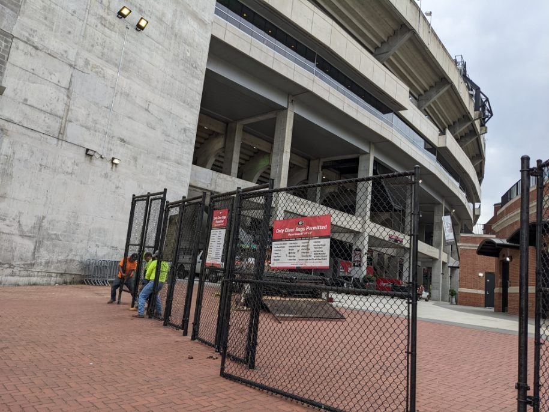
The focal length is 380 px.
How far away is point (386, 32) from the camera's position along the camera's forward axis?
3238 centimetres

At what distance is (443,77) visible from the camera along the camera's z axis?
126 feet

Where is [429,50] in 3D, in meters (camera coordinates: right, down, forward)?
(13.81, -13.89, 34.00)

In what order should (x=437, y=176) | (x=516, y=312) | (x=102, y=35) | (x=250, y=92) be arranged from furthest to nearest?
(x=437, y=176) > (x=250, y=92) > (x=516, y=312) > (x=102, y=35)

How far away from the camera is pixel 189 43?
1938 cm

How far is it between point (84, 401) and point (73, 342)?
2.61 metres

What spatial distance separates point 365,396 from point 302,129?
27364 millimetres

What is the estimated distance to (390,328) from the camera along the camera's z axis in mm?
10820

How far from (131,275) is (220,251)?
559 cm

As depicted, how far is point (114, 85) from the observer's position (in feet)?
52.6

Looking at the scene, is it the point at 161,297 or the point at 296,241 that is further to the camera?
the point at 161,297

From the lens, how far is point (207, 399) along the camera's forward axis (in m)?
4.03

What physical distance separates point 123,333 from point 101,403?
3.46 m

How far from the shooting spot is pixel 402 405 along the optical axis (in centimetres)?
447

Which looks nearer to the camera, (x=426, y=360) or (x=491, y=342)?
(x=426, y=360)

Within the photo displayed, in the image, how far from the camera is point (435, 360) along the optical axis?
703cm

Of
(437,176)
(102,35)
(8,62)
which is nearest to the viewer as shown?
(8,62)

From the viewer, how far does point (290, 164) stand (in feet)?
122

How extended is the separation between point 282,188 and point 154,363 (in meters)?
2.99

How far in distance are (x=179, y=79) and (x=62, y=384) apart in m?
17.1

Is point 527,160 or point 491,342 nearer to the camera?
point 527,160

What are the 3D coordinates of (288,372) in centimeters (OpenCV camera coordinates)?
(19, 231, 532)

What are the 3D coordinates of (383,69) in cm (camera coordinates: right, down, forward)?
(868, -1091, 3047)
